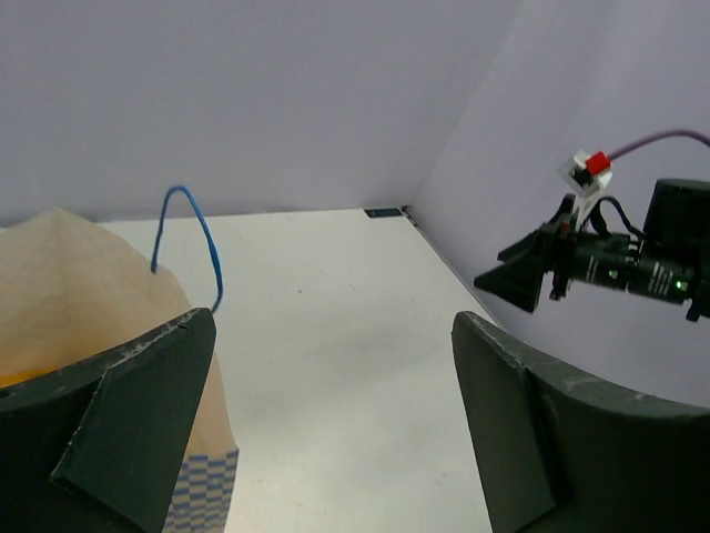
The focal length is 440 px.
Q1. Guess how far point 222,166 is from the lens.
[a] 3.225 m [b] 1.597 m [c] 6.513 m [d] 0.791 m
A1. d

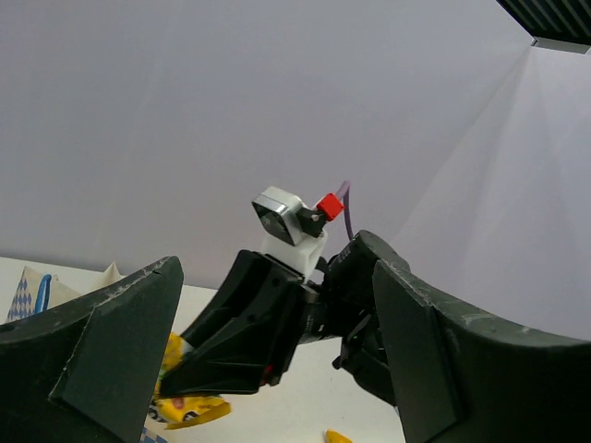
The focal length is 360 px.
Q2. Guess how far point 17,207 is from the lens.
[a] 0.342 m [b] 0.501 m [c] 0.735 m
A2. c

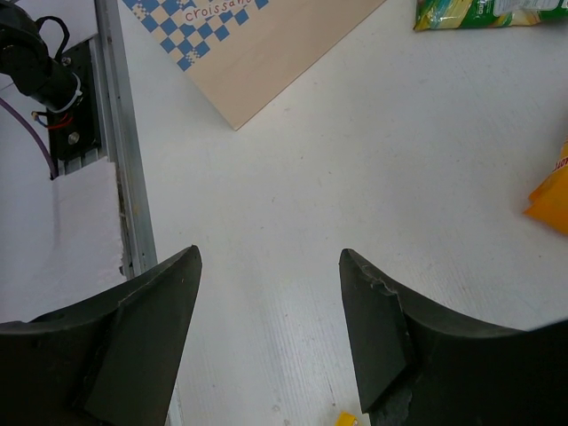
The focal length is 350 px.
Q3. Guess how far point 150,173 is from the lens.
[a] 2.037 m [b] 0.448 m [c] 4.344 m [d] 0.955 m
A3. b

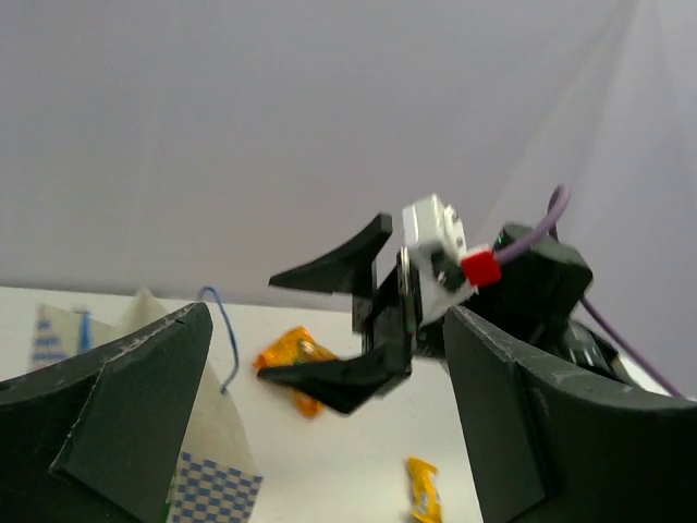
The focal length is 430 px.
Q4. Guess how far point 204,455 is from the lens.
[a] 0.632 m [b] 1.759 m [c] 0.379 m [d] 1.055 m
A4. c

